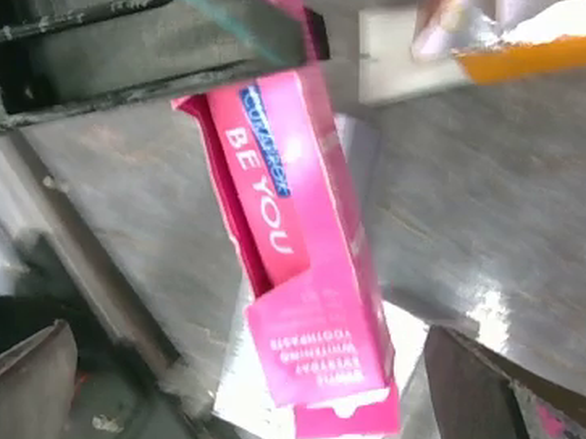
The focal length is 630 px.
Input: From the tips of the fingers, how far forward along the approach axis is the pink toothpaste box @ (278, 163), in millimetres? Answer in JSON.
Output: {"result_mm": 51}
